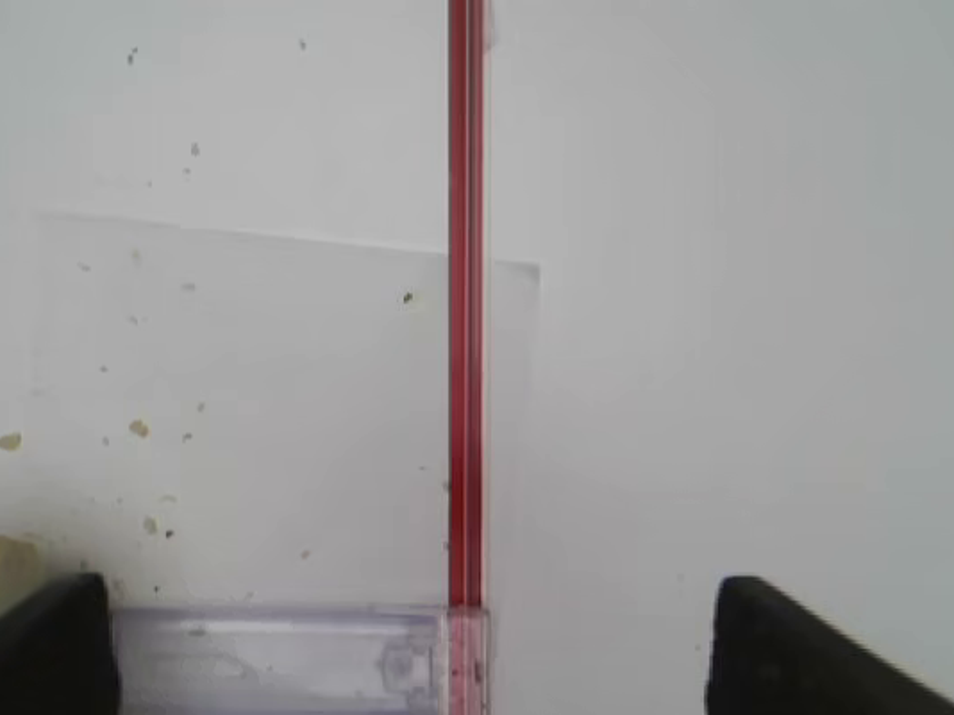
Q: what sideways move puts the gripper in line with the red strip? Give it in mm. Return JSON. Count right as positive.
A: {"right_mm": 16}
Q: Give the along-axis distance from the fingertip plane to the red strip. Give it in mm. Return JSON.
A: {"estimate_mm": 134}
